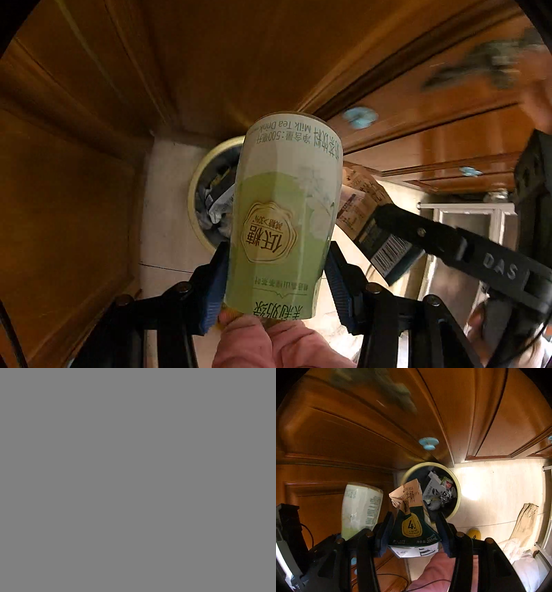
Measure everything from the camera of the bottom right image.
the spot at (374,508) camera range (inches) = 6.4
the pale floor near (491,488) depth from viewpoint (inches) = 18.7
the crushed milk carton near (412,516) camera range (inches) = 4.7
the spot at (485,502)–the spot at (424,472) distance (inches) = 15.1
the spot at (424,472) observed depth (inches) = 18.7
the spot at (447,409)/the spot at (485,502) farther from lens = spot at (485,502)
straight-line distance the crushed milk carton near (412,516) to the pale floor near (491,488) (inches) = 22.1
